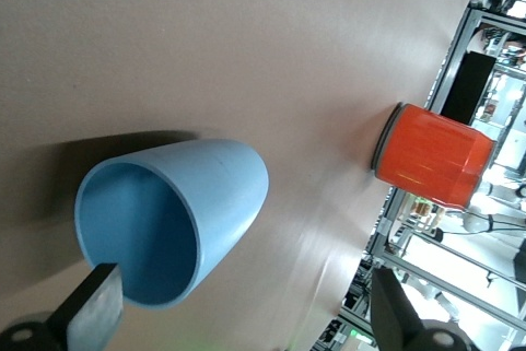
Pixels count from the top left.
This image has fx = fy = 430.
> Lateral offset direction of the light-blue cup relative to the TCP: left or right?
left
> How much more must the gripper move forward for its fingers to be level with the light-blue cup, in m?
0.10m
